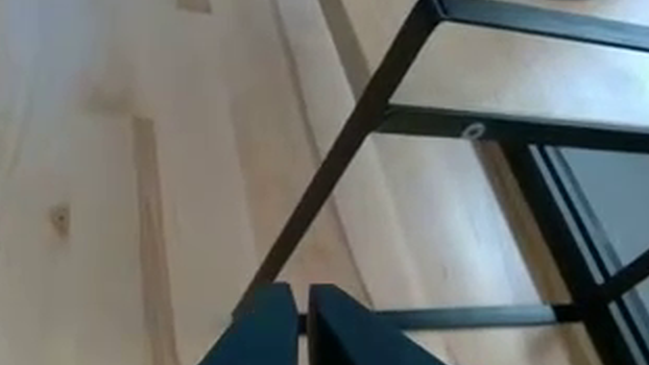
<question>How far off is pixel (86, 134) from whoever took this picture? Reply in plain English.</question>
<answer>The camera is separated from pixel (86, 134) by 0.333 metres.</answer>
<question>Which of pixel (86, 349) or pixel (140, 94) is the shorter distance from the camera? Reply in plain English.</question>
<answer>Looking at pixel (86, 349) and pixel (140, 94), what sits nearer the lens is pixel (86, 349).</answer>
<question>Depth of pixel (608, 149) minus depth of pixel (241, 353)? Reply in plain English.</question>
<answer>In this image, pixel (608, 149) is behind pixel (241, 353) by roughly 0.163 metres.</answer>
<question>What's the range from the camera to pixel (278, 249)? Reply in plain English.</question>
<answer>The z-distance from the camera to pixel (278, 249) is 0.252 metres.</answer>
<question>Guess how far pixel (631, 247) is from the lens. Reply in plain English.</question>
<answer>Looking through the camera, pixel (631, 247) is about 0.401 metres away.</answer>
